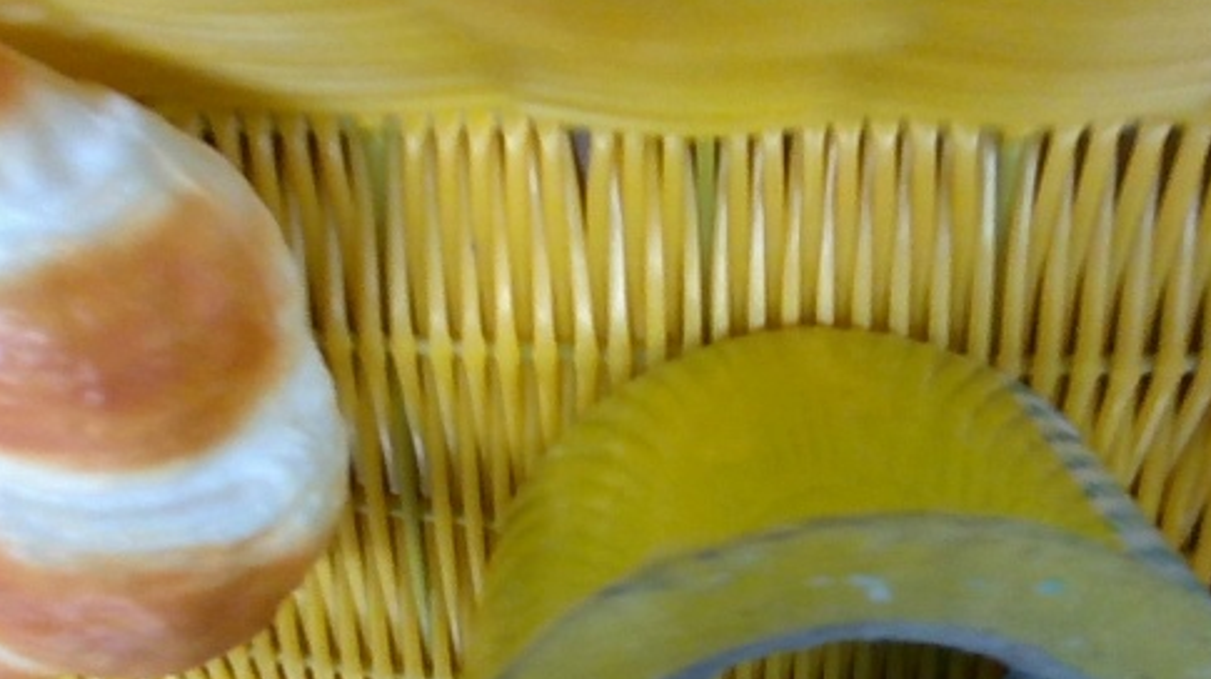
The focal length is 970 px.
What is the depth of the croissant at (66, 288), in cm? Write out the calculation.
True size: about 7.1 cm
Opposite edges: (66, 81), (66, 672)
Size in pixels = 672 - 81 = 591 px
Distance = focal length * true size / size in pixels = 970 * 7.1 / 591 = 11.7 cm
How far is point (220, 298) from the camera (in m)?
0.108
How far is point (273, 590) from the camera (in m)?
0.127
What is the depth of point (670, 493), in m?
0.110
